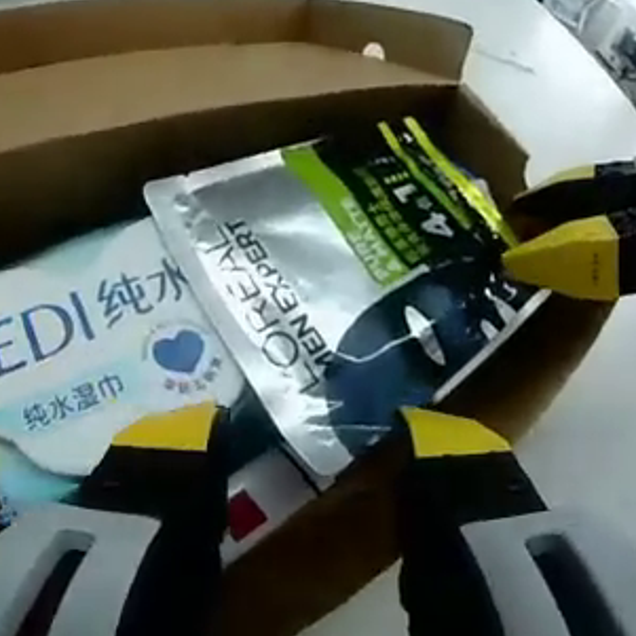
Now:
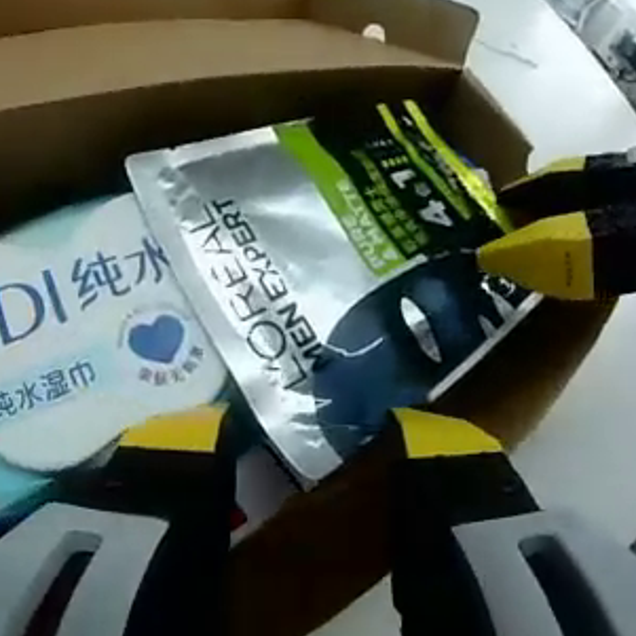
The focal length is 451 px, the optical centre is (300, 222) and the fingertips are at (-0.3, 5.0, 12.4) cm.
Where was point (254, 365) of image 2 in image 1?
[270, 373]
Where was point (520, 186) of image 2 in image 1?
[532, 195]
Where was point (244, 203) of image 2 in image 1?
[254, 224]
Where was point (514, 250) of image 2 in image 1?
[540, 253]
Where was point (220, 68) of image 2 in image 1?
[229, 95]
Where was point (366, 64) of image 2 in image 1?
[367, 85]
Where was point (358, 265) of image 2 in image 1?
[363, 277]
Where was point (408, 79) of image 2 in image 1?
[408, 96]
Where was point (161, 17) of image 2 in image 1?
[169, 46]
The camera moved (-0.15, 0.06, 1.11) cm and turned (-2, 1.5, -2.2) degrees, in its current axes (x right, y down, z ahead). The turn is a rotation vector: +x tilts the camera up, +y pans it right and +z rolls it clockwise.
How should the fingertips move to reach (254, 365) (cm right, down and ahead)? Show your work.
Match in image 1: (270, 373)
Lens distortion: too large to triangulate
Depth by eye ≈ 12.3 cm
Right of the camera = (x − centre x) × depth / focal length = (254 − 300) × 12.3 / 451 = -1.3 cm
Down from the camera = (y − centre y) × depth / focal length = (365 − 222) × 12.3 / 451 = 3.9 cm
From the fingertips = (right, down, depth) − fingertips = (-1.3, 3.9, 12.3) − (-0.3, 5.0, 12.4) = (-1.0, -1.1, -0.1) cm
Between the fingers? yes
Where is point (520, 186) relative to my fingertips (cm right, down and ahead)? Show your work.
Match in image 1: (532, 195)
Lens distortion: too large to triangulate
Depth by eye ≈ 20.0 cm
Right of the camera ≈ 10.7 cm
Down from the camera ≈ -1.7 cm
From the fingertips = (right, down, depth) − fingertips = (10.7, -1.7, 20.0) − (-0.3, 5.0, 12.4) = (11.0, -6.7, 7.6) cm
Between the fingers? no
